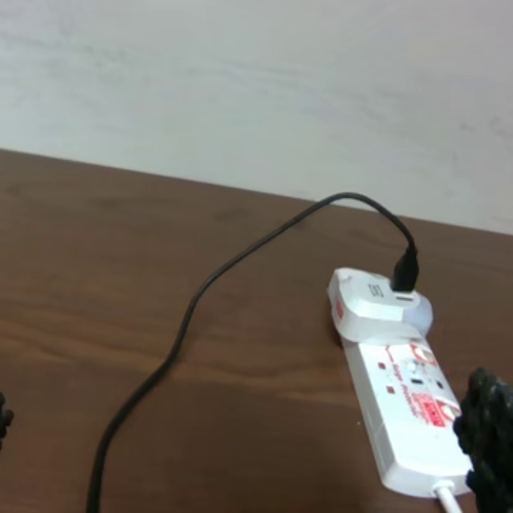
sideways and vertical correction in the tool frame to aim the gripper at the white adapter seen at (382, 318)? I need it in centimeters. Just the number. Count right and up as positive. [11.8, -11.1]
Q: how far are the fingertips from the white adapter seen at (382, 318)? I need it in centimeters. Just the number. 26.9
